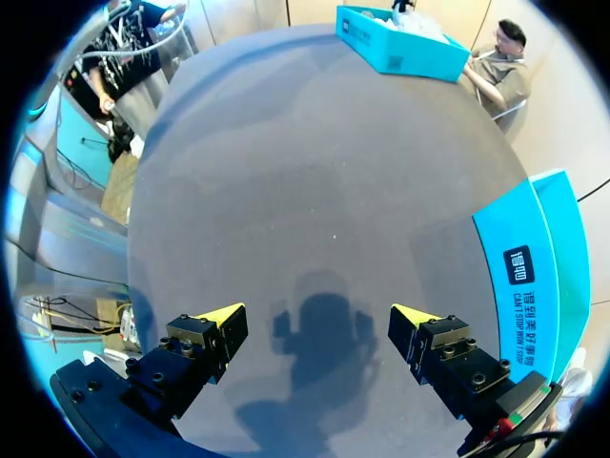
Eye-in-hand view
Next, the distance between pixel 240,351 and pixel 421,176. (Unit: meters) Reply in plain English.
Answer: approx 0.384 m
How far off is pixel 176,122 from pixel 176,132 (meters)? Reply in plain English.
Answer: Close to 0.045 m.
Give the 3D distance separating pixel 482,227 and pixel 183,228. (Unit: meters) Reply in plain English.
Answer: Approximately 0.506 m.
Nearer to camera: pixel 183,228, or pixel 240,351? Reply in plain English.
Answer: Pixel 240,351, it seems.
What's the camera's distance to pixel 176,132 (meters)? Reply in plain English.
Answer: Estimated at 0.337 m.
What's the range from the camera to pixel 176,122 (meters)? Reply in plain English.
Answer: Estimated at 0.348 m.
